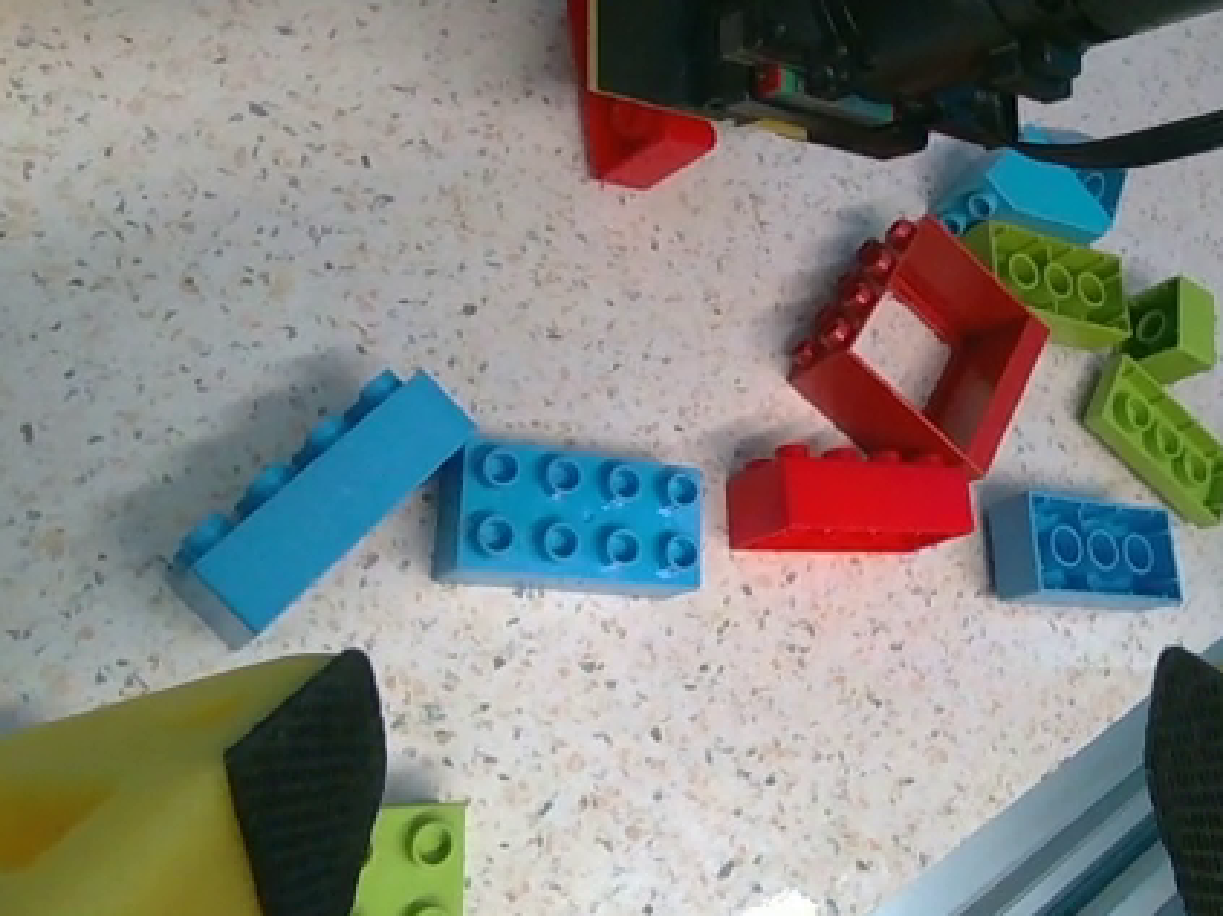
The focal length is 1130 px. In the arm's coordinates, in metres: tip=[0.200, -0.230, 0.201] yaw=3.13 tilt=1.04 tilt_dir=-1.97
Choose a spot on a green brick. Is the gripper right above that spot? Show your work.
Green brick: pixel (406, 888)
Where the gripper would land: (295, 791)
Error right in the image ≈ 0.020 m
Error up in the image ≈ -0.018 m
Image right, in the arm's axes = (cos(yaw), sin(yaw)) = (cos(3.13), sin(3.13)) = (-1.000, 0.012)
Image up, in the arm's axes = (-sin(yaw), cos(yaw)) = (-0.012, -1.000)
Move = error right · image right + error up · image up = 0.020 · (-1.000, 0.012) + (-0.018) · (-0.012, -1.000) = (-0.020, 0.018) m
New position = tip + move = (0.200, -0.230) + (-0.020, 0.018) = (0.180, -0.212) m
Distance to move = √((-0.020)² + 0.018²) = 0.027 m
Lined up (within 0.02 m)? 0.027 ≥ 0.02, so no
